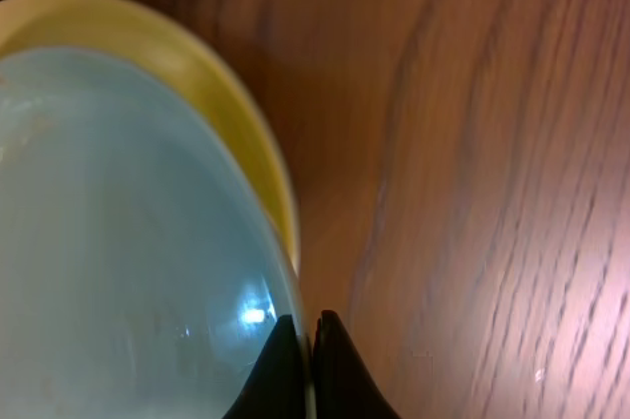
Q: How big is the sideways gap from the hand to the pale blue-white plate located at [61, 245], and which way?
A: 78 mm to the left
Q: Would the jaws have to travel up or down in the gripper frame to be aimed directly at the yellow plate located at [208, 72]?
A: up
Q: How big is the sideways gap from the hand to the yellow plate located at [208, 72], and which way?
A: 34 mm to the left
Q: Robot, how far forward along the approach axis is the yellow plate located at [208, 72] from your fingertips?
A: 94 mm
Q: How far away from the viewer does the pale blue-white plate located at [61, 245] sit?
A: 142 mm
